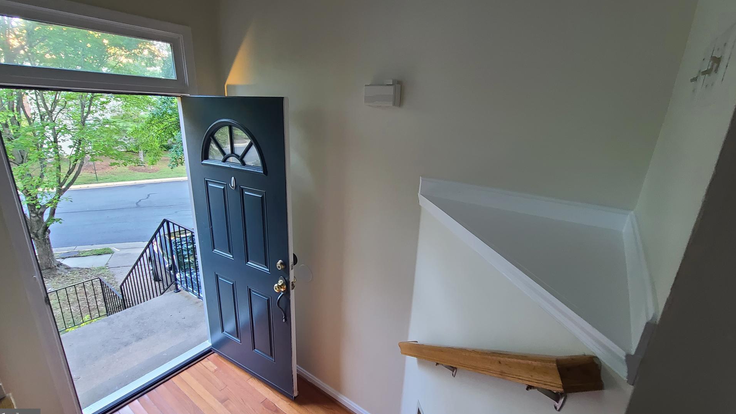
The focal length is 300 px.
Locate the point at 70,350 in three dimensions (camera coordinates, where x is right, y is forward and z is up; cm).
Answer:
(-266, 266, -129)

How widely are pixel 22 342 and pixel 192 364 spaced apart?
1.09 metres

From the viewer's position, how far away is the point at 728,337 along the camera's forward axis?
43 centimetres

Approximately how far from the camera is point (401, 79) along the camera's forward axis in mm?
1414

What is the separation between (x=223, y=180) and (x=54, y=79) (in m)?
0.89

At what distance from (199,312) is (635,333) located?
3.71 m

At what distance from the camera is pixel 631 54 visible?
3.17 feet

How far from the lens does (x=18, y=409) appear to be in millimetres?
1426

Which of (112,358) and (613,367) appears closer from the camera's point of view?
(613,367)

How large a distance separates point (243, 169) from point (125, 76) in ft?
2.65

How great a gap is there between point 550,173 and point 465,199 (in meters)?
0.33

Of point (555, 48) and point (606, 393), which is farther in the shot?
point (555, 48)

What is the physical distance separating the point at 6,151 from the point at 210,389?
1.85 m

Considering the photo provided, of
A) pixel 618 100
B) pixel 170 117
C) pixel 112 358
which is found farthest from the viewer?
pixel 170 117

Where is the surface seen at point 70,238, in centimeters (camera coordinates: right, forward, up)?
(-445, 447, -47)

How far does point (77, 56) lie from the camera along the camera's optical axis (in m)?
1.54

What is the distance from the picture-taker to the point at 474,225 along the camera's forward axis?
1.06 metres

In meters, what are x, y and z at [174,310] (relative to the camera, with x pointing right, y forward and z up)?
(-2.13, 3.29, -1.14)

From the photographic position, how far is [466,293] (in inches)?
40.9

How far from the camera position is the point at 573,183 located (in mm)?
1129

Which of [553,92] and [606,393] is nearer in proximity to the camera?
[606,393]

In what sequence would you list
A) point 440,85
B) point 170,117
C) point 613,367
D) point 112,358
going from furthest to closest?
point 170,117
point 112,358
point 440,85
point 613,367

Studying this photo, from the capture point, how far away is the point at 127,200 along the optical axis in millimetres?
5399
